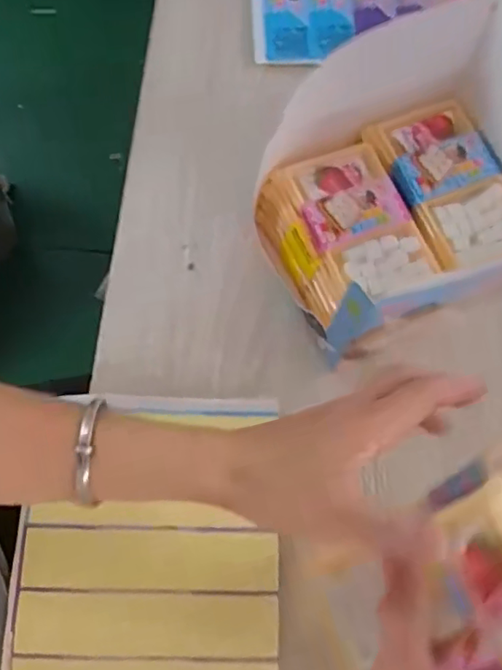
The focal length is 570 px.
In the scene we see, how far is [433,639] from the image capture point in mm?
262

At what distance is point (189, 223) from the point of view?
481 mm

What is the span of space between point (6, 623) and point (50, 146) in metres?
1.32

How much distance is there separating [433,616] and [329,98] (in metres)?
0.31

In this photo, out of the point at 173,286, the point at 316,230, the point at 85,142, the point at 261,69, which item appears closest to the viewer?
the point at 316,230

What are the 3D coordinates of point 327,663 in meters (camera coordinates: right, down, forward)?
(0.047, 0.200, 0.339)

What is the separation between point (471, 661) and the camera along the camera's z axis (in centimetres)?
25.5

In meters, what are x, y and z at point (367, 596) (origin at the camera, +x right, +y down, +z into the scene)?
(0.063, 0.142, 0.304)

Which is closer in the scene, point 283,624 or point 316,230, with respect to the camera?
point 283,624

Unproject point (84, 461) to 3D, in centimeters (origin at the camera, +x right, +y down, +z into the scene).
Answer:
(-8.3, 6.3, 28.2)

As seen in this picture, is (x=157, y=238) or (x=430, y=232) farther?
(x=157, y=238)

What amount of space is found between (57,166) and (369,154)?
122.9cm

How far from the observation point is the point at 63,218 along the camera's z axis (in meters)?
1.23

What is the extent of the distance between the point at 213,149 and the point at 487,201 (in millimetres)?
233

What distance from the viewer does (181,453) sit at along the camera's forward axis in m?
0.29

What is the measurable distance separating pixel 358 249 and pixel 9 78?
1292mm

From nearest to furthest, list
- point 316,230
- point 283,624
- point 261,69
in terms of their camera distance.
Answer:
point 283,624, point 316,230, point 261,69

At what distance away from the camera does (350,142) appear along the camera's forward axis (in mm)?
422

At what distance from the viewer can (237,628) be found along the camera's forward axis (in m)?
0.36

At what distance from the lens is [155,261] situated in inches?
18.04

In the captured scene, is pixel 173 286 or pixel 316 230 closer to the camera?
pixel 316 230

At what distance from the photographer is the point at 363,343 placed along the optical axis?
0.38m

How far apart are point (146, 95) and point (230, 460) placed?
15.64 inches
